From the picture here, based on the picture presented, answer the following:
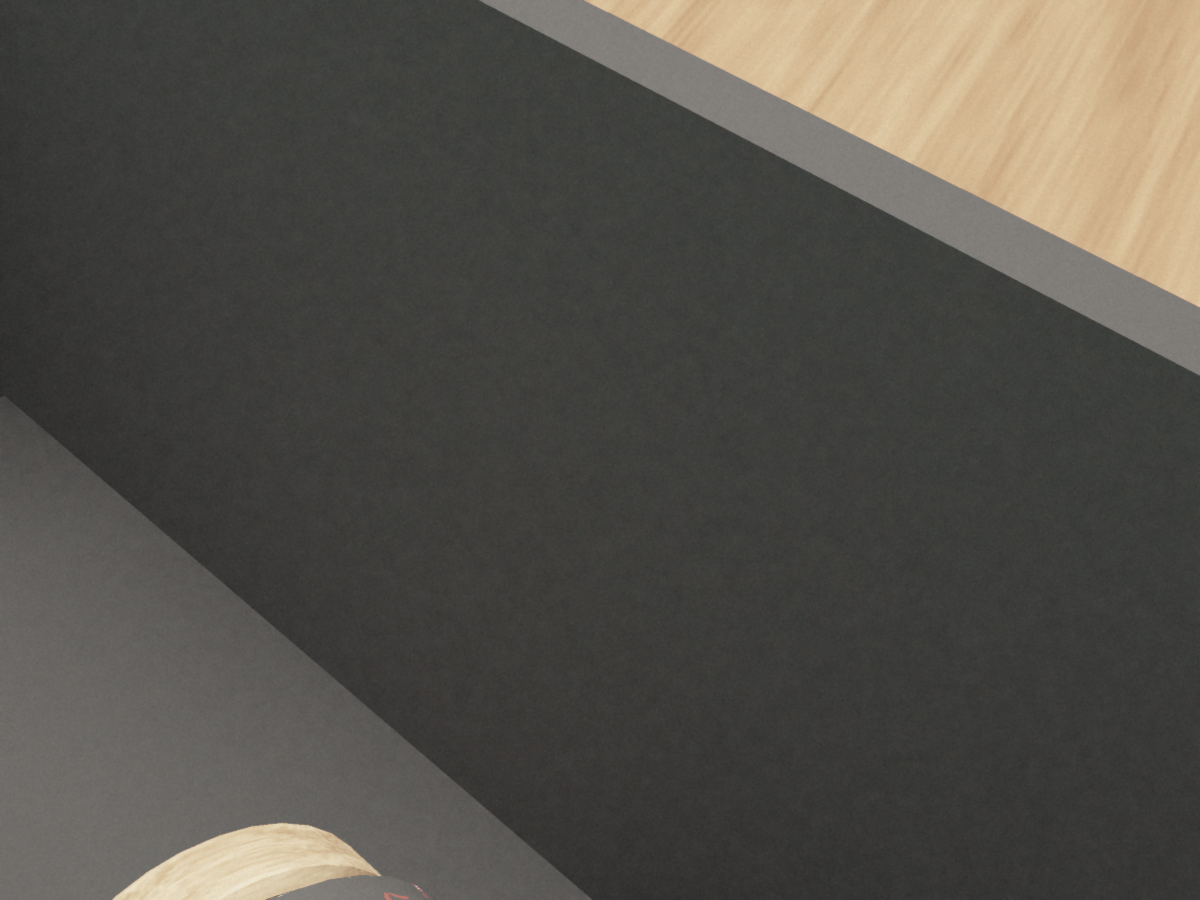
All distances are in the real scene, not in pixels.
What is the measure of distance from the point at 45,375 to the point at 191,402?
0.070 m

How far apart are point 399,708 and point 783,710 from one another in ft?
0.401

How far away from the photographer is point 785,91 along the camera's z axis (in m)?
0.655

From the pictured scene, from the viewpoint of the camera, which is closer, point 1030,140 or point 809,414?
point 809,414

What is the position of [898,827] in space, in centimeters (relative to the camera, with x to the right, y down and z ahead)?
(4.2, 5.3, 32.8)

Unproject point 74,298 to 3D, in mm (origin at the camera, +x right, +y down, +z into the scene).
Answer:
(-108, -31, 482)

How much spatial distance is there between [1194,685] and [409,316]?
0.154m

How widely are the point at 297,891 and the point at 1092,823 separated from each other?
10.9 centimetres

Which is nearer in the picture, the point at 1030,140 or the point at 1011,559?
the point at 1011,559

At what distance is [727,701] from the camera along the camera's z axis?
34.9cm

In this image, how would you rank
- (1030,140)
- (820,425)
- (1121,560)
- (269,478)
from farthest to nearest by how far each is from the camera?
(1030,140)
(269,478)
(820,425)
(1121,560)

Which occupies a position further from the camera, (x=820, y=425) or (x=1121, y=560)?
(x=820, y=425)

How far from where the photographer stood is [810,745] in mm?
337

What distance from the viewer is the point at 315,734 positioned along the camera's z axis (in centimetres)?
44.7

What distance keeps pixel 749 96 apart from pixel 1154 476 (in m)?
0.076

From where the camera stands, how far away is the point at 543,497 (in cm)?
36.6

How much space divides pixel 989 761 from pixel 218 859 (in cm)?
10.9

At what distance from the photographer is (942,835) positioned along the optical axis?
0.320 meters

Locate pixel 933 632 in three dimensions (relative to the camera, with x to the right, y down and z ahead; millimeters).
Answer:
(43, 24, 303)

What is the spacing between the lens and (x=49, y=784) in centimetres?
43.8

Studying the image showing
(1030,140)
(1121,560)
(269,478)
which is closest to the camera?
(1121,560)

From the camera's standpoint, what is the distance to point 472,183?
0.344m

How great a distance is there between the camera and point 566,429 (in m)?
0.352
